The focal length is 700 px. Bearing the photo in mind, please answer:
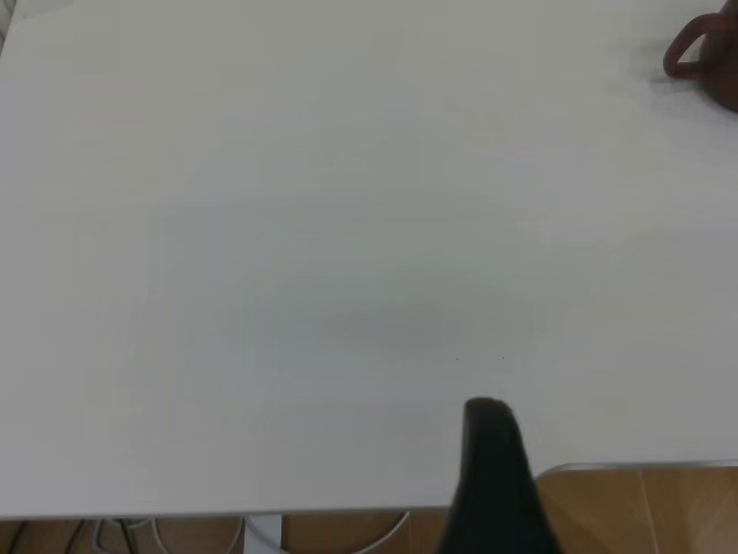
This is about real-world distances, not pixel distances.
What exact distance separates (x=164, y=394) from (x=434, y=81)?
1.086 feet

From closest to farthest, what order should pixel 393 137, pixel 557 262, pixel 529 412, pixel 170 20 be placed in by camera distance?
pixel 529 412
pixel 557 262
pixel 393 137
pixel 170 20

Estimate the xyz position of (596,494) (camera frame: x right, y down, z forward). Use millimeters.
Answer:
(307, 293, 996)

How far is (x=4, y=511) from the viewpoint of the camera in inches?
17.97

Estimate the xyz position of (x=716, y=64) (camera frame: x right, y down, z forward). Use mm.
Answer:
(269, -175, 564)

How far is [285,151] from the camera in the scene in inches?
22.37

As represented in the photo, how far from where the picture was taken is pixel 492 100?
0.584m

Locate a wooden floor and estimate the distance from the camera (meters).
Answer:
[646,508], 1.013 meters

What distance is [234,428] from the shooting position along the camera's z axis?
0.474 m

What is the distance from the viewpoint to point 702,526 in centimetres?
102.7

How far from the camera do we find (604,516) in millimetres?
1007

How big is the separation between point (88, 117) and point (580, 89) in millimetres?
406

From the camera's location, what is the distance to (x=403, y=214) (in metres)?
0.541

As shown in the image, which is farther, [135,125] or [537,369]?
[135,125]

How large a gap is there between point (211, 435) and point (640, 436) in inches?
11.12

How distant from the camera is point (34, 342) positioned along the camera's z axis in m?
0.505

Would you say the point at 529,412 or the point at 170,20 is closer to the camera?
the point at 529,412

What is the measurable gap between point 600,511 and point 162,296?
2.448 ft
